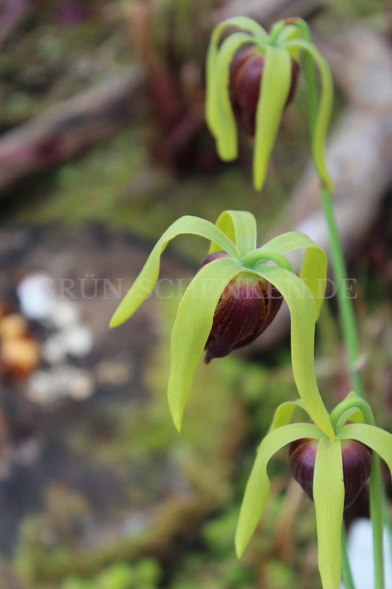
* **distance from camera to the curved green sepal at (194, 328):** 200 mm.
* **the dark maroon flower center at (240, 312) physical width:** 21 mm.
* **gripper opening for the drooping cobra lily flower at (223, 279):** 51 mm.
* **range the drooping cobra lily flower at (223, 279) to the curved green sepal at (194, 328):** 13 mm.
